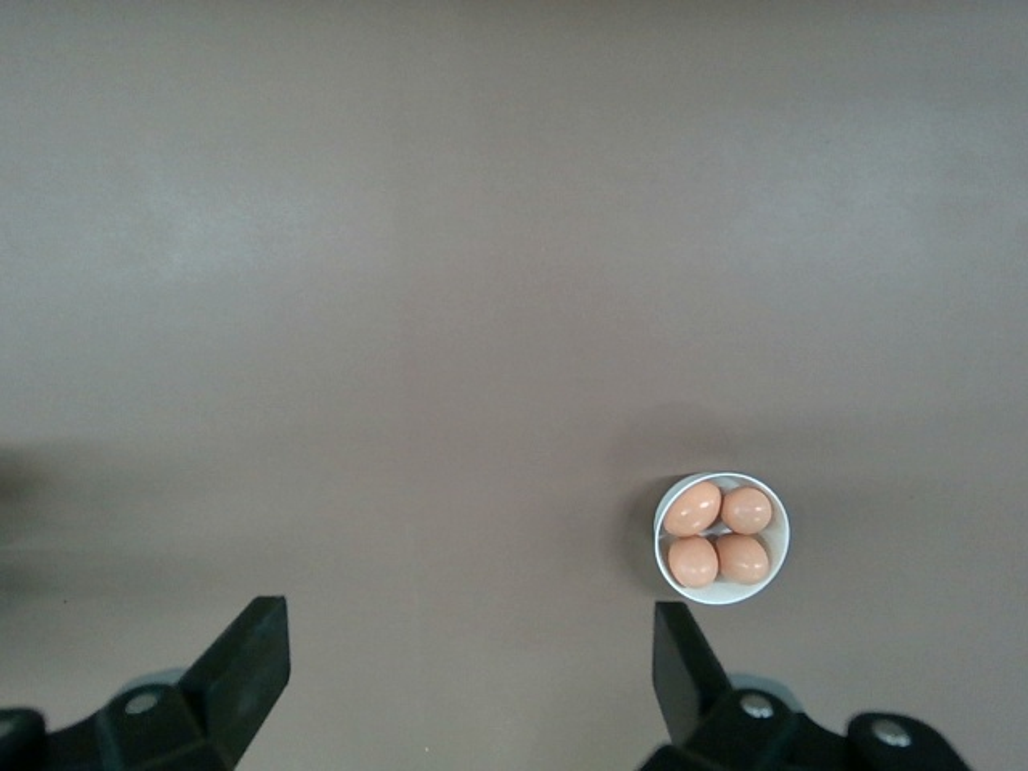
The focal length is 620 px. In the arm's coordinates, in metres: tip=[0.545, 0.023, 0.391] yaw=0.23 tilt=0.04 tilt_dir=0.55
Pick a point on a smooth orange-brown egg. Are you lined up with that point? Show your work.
Smooth orange-brown egg: at (694, 509)
Where the gripper would land: (483, 410)
Gap right in the image ≈ 0.180 m
Gap up in the image ≈ -0.085 m
Image right, in the arm's axes = (cos(yaw), sin(yaw)) = (cos(0.23), sin(0.23)) = (0.974, 0.228)
Image up, in the arm's axes = (-sin(yaw), cos(yaw)) = (-0.228, 0.974)
Move = gap right · image right + gap up · image up = 0.180 · (0.974, 0.228) + (-0.085) · (-0.228, 0.974) = (0.195, -0.042) m
Goal = tip + move = (0.545, 0.023) + (0.195, -0.042) = (0.740, -0.019) m
Length of the move = √(0.195² + (-0.042)²) = 0.199 m
Lined up (within 0.02 m)? 0.199 ≥ 0.02, so no
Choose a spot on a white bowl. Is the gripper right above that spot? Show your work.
White bowl: at (723, 593)
Where the gripper would land: (483, 410)
Gap right in the image ≈ 0.207 m
Gap up in the image ≈ -0.161 m
Image right, in the arm's axes = (cos(yaw), sin(yaw)) = (cos(0.23), sin(0.23)) = (0.974, 0.228)
Image up, in the arm's axes = (-sin(yaw), cos(yaw)) = (-0.228, 0.974)
Move = gap right · image right + gap up · image up = 0.207 · (0.974, 0.228) + (-0.161) · (-0.228, 0.974) = (0.238, -0.110) m
Goal = tip + move = (0.545, 0.023) + (0.238, -0.110) = (0.783, -0.087) m
Length of the move = √(0.238² + (-0.110)²) = 0.262 m
Lined up (within 0.02 m)? 0.262 ≥ 0.02, so no
